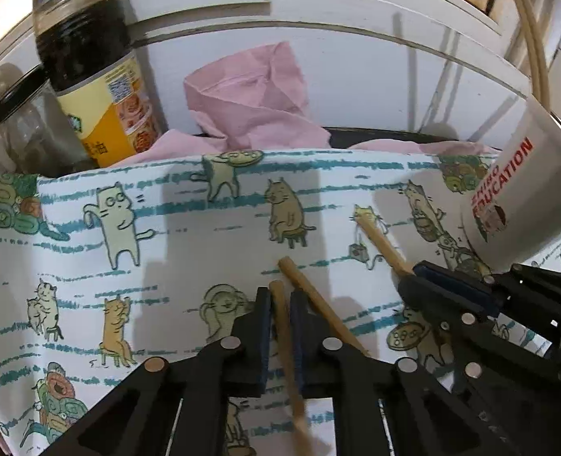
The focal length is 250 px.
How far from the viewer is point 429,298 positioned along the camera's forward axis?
0.107 meters

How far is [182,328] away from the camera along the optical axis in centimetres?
11.5

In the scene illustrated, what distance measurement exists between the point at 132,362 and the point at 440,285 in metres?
0.176

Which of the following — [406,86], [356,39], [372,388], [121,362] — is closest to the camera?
[372,388]

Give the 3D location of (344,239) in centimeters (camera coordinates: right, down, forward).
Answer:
(4.0, 0.7, 14.9)

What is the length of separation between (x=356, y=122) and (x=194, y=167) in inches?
6.11

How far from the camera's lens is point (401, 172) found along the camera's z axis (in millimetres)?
175

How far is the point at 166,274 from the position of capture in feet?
0.420

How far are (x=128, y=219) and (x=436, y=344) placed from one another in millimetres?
196

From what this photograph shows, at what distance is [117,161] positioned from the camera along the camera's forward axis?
0.135 m

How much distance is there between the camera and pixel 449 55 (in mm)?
148

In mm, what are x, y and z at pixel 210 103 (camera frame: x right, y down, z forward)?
(-45, -80, 139)

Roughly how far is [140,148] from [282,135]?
9.8cm

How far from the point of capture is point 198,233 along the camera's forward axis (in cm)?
13.9

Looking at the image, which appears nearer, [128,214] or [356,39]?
[128,214]

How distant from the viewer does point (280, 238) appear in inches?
5.76

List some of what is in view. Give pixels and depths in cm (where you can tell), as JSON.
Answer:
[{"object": "cat-print cloth", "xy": [183, 221], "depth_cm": 13.7}, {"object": "dark sauce bottle", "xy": [91, 61]}]

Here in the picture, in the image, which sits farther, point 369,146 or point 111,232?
point 369,146
